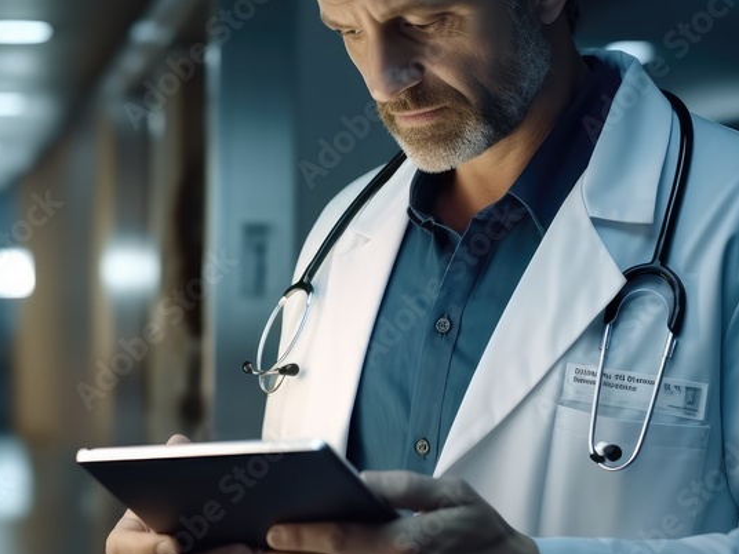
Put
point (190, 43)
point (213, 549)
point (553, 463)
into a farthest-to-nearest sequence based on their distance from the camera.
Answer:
point (190, 43)
point (553, 463)
point (213, 549)

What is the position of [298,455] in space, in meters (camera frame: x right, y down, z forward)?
(-0.05, 0.12, 0.77)

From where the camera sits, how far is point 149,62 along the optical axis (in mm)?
4117

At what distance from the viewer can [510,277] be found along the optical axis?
1.20 metres

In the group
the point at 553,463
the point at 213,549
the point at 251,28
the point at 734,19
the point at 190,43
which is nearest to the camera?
the point at 213,549

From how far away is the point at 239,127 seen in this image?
2864 mm

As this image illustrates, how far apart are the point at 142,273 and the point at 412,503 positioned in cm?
362

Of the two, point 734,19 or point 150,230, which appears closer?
point 734,19

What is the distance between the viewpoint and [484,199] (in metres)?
1.28

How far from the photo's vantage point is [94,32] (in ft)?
13.5

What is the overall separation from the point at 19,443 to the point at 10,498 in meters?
0.21

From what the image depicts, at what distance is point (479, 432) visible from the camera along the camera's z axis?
110 centimetres

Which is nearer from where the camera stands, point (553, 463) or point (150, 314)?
point (553, 463)

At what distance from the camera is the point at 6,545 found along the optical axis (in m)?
4.17

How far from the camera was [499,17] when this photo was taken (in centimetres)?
115

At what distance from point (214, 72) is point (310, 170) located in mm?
690

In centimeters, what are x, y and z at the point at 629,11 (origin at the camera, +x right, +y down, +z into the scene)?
(55, -56, 241)

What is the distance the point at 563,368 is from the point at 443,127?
10.6 inches

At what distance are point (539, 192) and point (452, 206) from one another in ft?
0.44

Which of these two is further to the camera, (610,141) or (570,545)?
(610,141)

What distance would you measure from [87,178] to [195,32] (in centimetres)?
131

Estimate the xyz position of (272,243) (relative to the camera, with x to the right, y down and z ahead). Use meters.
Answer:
(-0.24, -0.08, 2.77)

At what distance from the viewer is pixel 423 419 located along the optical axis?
46.1 inches
